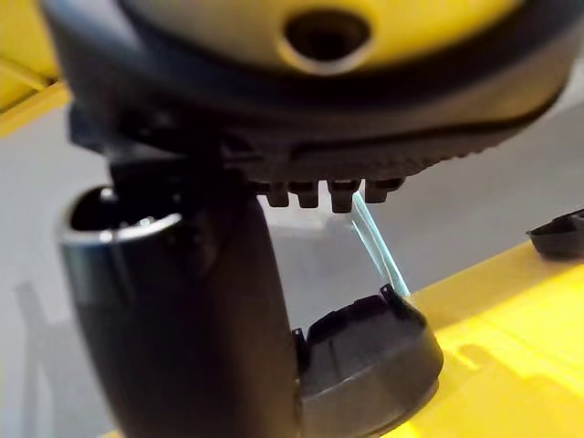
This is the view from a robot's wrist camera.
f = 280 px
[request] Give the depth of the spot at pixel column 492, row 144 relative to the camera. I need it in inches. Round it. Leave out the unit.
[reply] 3
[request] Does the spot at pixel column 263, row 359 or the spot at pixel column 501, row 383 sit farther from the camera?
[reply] spot at pixel column 501, row 383
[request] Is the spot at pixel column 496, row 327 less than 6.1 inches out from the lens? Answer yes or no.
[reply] no
